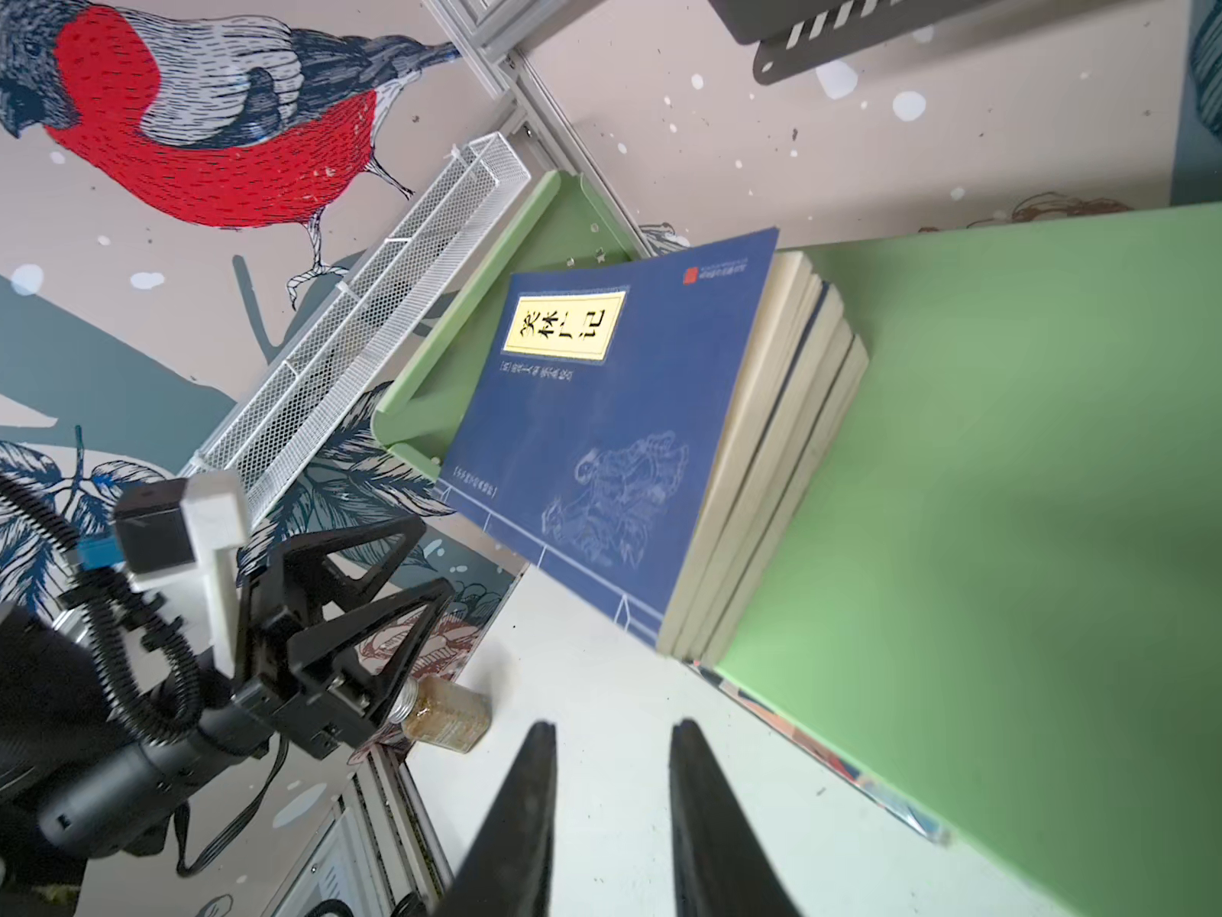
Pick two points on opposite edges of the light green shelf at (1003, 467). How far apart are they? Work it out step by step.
True span ≈ 20.0 cm
Opposite edges: (1003, 226), (1003, 863)
Apparent span = 863 - 226 = 637 px
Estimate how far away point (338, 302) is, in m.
0.533
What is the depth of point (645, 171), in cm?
63.7
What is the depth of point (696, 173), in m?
0.590
